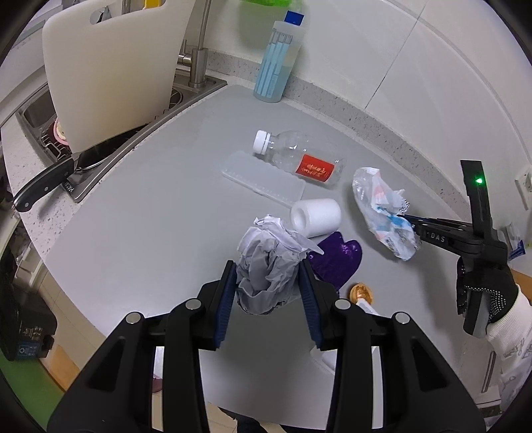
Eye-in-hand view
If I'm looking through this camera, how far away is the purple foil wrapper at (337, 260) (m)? Looks like 0.211 metres.
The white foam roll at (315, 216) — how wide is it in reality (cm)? That'd be about 4.2 centimetres.
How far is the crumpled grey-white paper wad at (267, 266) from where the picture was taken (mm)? Close to 112 millimetres.
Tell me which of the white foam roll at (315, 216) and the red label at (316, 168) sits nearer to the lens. The white foam roll, it seems.
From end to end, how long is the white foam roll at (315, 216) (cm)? Estimated 6.1 centimetres.
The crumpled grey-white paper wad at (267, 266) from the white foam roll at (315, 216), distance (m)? Around 0.119 metres.
